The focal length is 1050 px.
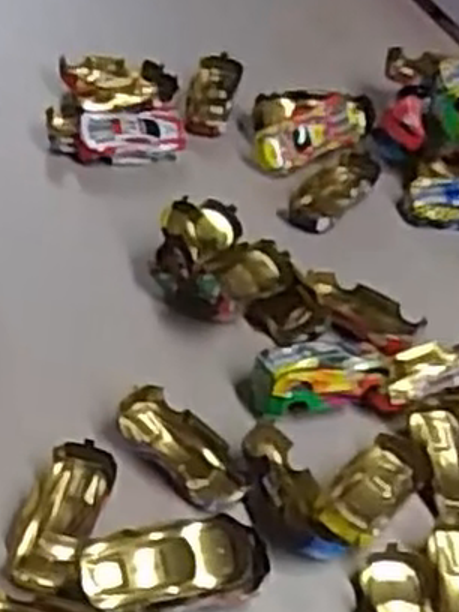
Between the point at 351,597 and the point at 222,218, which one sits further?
the point at 222,218

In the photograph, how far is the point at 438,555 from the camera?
1.373 feet

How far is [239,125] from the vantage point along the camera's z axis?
25.29 inches

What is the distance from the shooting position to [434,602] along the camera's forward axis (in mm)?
406

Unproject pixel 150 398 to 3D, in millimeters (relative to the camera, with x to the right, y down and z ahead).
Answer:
(-34, 40, 453)

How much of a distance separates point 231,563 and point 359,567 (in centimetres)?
5.5

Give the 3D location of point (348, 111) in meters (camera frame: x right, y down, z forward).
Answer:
(0.068, -0.111, 0.628)

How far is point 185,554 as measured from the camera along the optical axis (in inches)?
15.48

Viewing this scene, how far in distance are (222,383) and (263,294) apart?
5.5 cm

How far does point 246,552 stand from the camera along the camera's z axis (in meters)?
0.393

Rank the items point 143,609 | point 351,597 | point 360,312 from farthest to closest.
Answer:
1. point 360,312
2. point 351,597
3. point 143,609

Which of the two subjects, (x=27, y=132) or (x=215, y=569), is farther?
(x=27, y=132)

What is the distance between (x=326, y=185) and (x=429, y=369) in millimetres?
146

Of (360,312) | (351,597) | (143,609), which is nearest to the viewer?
(143,609)

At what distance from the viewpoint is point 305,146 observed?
60.7 centimetres

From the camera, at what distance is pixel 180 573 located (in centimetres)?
39.2

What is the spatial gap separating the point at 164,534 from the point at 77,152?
0.267 meters

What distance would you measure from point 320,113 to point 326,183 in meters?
0.046

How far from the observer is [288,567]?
16.17 inches

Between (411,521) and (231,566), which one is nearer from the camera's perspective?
(231,566)

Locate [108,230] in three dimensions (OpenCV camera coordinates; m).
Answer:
(-0.064, -0.040, 0.556)

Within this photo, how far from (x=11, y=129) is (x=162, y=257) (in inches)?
5.93

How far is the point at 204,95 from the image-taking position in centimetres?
65.8
